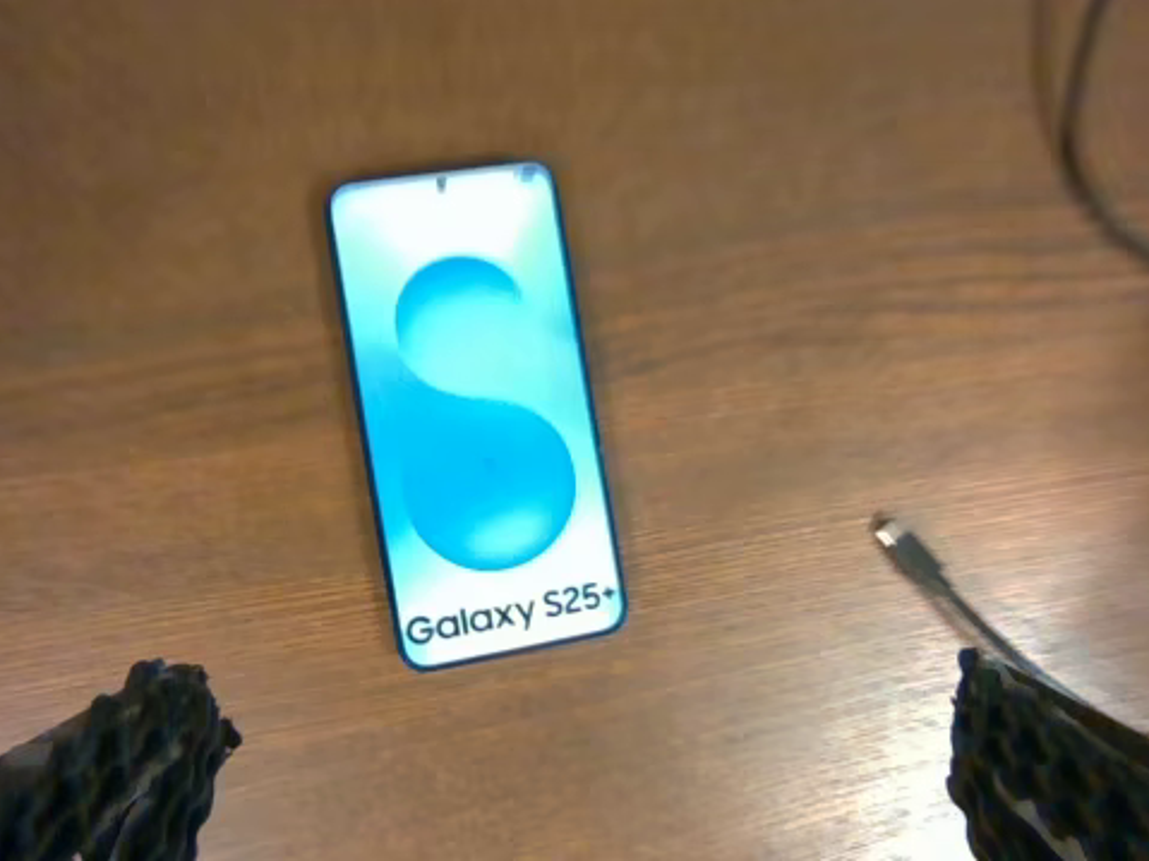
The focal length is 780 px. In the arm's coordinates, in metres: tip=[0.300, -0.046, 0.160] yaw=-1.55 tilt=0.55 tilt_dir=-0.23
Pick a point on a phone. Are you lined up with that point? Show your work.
Phone: at (490, 500)
Where the gripper would land: (513, 571)
Offset right in the image ≈ -0.008 m
Offset up in the image ≈ 0.023 m
Image right, in the arm's axes = (cos(yaw), sin(yaw)) = (cos(-1.55), sin(-1.55)) = (0.021, -1.000)
Image up, in the arm's axes = (-sin(yaw), cos(yaw)) = (1.000, 0.021)
Move = offset right × image right + offset up × image up = -0.008 × (0.021, -1.000) + 0.023 × (1.000, 0.021) = (0.023, 0.008) m
Target = tip + move = (0.300, -0.046) + (0.023, 0.008) = (0.323, -0.038) m
Length of the move = √(0.023² + 0.008²) = 0.024 m
Lined up (within 0.02 m)? 0.024 ≥ 0.02, so no
